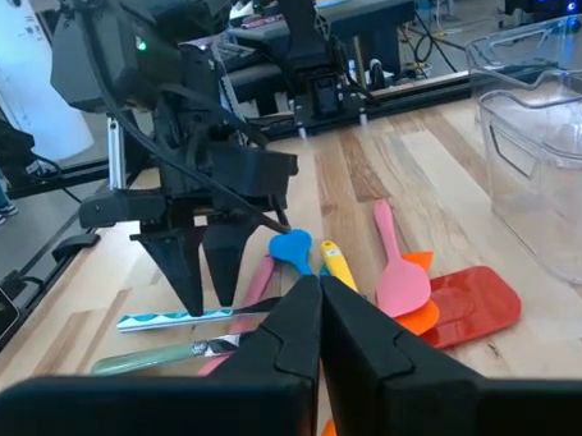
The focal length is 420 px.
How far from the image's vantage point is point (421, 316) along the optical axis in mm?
276

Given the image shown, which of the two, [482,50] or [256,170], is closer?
[256,170]

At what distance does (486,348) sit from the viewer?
27.4 cm

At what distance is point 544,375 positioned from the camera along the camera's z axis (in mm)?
249

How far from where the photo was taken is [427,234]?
1.313 feet

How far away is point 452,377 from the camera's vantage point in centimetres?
5.6

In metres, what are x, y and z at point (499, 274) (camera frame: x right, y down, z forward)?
(0.166, 0.045, 0.332)

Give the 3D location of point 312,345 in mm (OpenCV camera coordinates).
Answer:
(3, 21, 67)

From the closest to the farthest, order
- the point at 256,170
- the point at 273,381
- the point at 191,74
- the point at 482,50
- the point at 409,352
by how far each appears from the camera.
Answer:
1. the point at 273,381
2. the point at 409,352
3. the point at 256,170
4. the point at 191,74
5. the point at 482,50

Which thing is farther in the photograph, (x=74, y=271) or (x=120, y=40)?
(x=74, y=271)

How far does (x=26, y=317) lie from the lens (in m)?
0.428

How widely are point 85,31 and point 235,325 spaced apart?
234 millimetres

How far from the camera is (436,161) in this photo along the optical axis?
53.1 centimetres

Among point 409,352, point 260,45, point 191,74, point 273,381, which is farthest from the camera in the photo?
point 260,45

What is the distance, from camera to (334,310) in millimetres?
83

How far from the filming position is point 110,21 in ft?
0.793

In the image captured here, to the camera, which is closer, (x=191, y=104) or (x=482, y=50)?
(x=191, y=104)

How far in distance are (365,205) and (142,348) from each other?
27.7 centimetres

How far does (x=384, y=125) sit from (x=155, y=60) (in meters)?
0.485

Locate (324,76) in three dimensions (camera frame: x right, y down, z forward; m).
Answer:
(0.056, -0.238, 0.703)

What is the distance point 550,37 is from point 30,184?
3.082 feet

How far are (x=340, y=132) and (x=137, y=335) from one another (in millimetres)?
480

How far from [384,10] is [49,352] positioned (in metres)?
1.414
